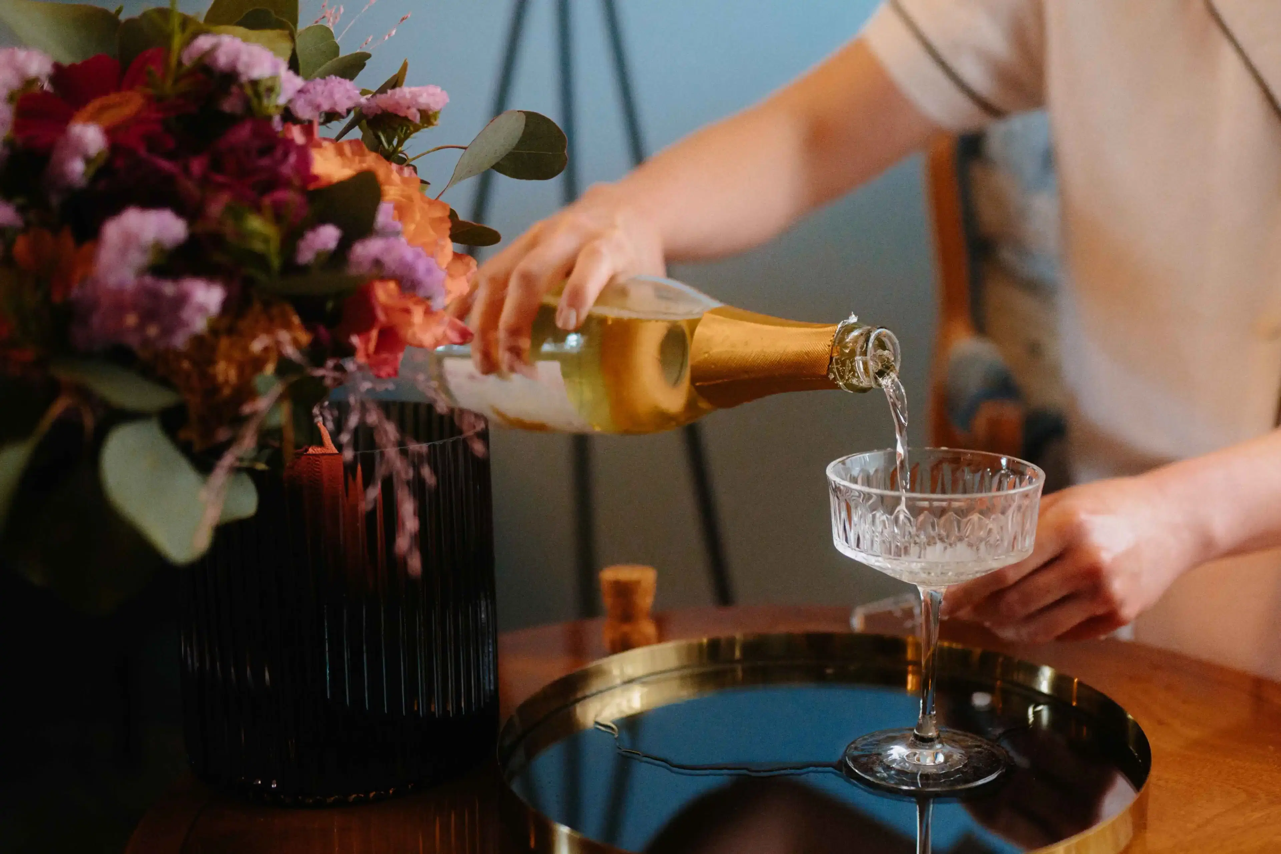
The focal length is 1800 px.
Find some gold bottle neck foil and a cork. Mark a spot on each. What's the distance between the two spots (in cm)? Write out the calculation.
Gold bottle neck foil: at (757, 356), depth ~ 95.6 cm
Cork: at (628, 606), depth ~ 107.0 cm
Offset across the image ~ 16.0 cm
Depth offset = 107.0 - 95.6 = 11.4 cm
Distance = sqrt(offset across the image**2 + depth offset**2) = sqrt(16.0**2 + 11.4**2) = 19.6 cm
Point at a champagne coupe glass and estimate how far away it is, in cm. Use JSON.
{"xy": [933, 558], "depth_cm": 87.1}
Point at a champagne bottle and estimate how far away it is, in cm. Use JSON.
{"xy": [663, 361], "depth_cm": 99.6}
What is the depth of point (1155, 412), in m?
1.21
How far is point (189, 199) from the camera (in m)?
0.69
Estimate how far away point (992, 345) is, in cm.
124.9
